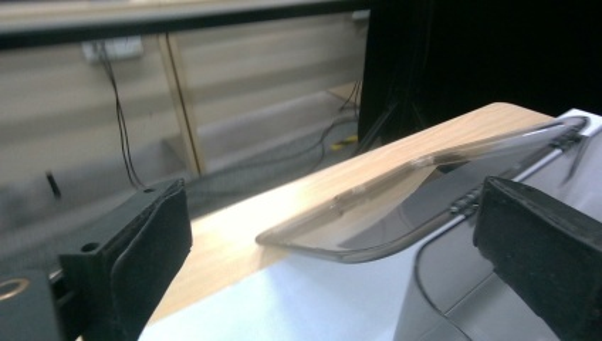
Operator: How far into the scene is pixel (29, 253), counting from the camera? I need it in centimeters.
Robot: 109.7 centimeters
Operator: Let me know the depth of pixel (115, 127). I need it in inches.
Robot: 43.7 inches
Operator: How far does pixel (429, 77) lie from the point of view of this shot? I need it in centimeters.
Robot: 138.1 centimeters
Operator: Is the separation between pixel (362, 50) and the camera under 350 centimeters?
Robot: Yes
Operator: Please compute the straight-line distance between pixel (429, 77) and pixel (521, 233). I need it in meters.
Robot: 1.471 meters
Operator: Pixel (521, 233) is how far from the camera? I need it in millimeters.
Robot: 76 millimeters
